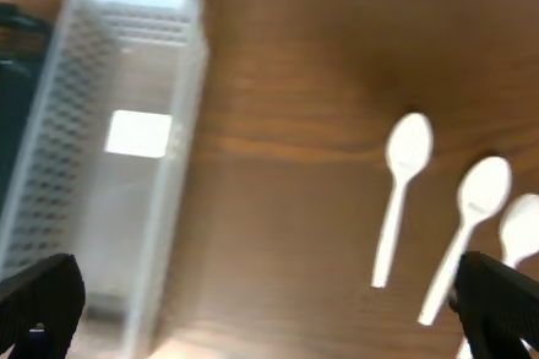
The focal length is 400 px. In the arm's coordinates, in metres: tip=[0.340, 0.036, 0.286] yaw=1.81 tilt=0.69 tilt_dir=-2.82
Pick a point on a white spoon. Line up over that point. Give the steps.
White spoon: pixel (524, 227)
Spot straight below the gripper: (283, 255)
Gap right in the picture ≈ 0.228 m
Gap up in the picture ≈ 0.027 m
Picture right, in the arm's axes = (cos(yaw), sin(yaw)) = (cos(1.81), sin(1.81)) = (-0.237, 0.972)
Picture up, in the arm's axes = (-sin(yaw), cos(yaw)) = (-0.972, -0.237)
Move = gap right × picture right + gap up × picture up = 0.228 × (-0.237, 0.972) + 0.027 × (-0.972, -0.237) = (-0.080, 0.215) m
Goal = tip + move = (0.340, 0.036) + (-0.080, 0.215) = (0.260, 0.251) m
Length of the move = √((-0.080)² + 0.215²) = 0.229 m
Lined up already (within 0.02 m)? 0.229 ≥ 0.02, so no
